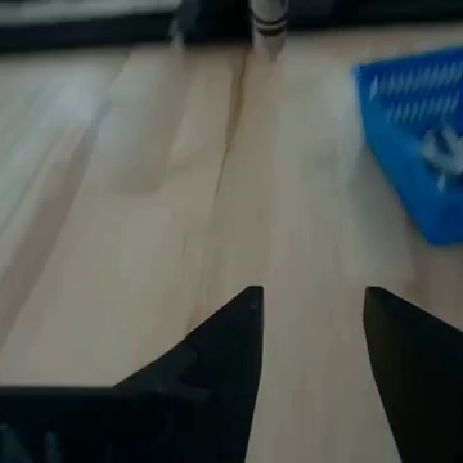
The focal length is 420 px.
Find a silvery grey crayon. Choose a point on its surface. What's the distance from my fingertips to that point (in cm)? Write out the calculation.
Where the fingertips would meet: pixel (317, 308), depth ≈ 11.0 cm
Silvery grey crayon: pixel (274, 27), depth ≈ 45.9 cm
Forward = object depth - fingertip depth = 45.9 - 11.0 = 34.9 cm
Right of the fingertips ≈ -1.5 cm
Down from the fingertips ≈ -24.9 cm
Straight-line distance = √(forward² + right² + down²) = √(34.9² + (-1.5)² + (-24.9)²) = 42.9 cm
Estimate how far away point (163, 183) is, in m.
0.33
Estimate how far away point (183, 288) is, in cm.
26.0
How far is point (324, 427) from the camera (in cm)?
19.8
